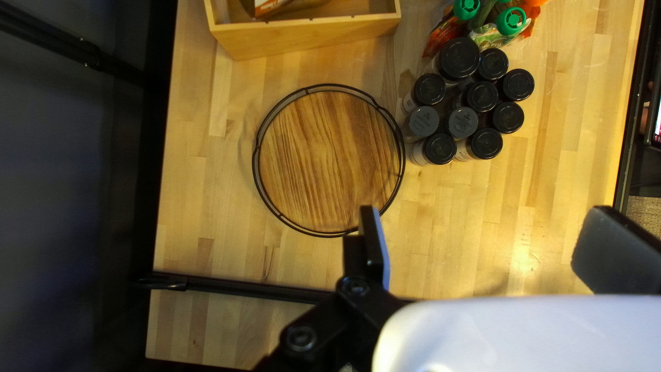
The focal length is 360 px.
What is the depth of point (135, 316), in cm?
81.5
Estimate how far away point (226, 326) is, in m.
0.630
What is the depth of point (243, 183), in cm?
61.6
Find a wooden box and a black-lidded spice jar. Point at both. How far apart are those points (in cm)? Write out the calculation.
Wooden box: pixel (345, 21), depth: about 51.4 cm
Black-lidded spice jar: pixel (432, 151), depth: about 50.0 cm
Gap across the image: about 22.2 cm
Depth gap = 51.4 - 50.0 = 1.4 cm
Total distance = sqrt(gap across the image^2 + depth gap^2) = sqrt(22.2^2 + 1.4^2) = 22.2 cm
